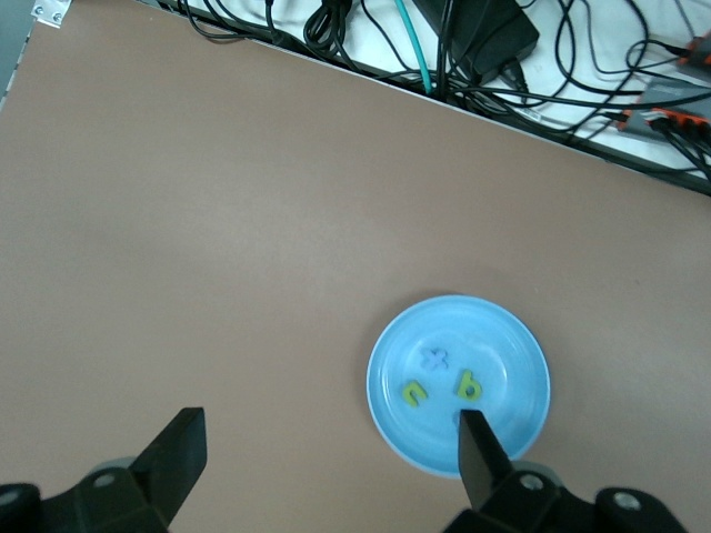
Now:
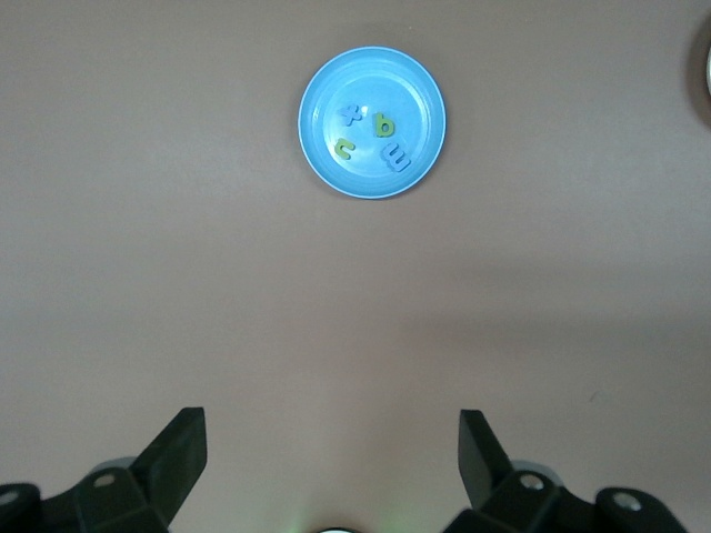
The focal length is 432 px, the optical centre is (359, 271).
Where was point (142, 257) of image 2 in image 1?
[143, 418]
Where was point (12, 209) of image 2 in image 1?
[35, 311]
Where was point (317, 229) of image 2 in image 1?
[349, 470]
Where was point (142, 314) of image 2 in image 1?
hidden
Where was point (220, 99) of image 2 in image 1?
[297, 285]
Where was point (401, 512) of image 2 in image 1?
out of view
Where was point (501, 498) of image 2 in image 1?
on the gripper
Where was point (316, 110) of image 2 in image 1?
[398, 342]
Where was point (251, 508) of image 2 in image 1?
out of view
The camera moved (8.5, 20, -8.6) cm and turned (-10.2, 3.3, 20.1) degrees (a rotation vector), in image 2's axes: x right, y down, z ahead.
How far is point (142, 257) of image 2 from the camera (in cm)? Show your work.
In image 1: (143, 418)
Lens distortion: small
Corrected for the turn = (143, 418) rotated by (10.2, -3.3, -20.1) degrees = (174, 407)
Shift in y = 407 - 257 = 150 px
Pixels from centre = 407 - 271 = 136 px
Depth = (focal length * move down - pixels from centre * move ahead) / shift = (432 * 20 - 136 * (-8.6)) / 150 = (8640 - (-1169.6)) / 150 = 9809.6 / 150 = 65.4 cm
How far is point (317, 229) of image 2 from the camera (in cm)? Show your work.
In image 1: (349, 470)
Lens distortion: small
Corrected for the turn = (349, 470) rotated by (10.2, -3.3, -20.1) degrees = (378, 380)
Shift in y = 380 - 229 = 151 px
Pixels from centre = 380 - 271 = 109 px
Depth = (focal length * move down - pixels from centre * move ahead) / shift = (432 * 20 - 109 * (-8.6)) / 151 = (8640 - (-937.4)) / 151 = 9577.4 / 151 = 63.4 cm
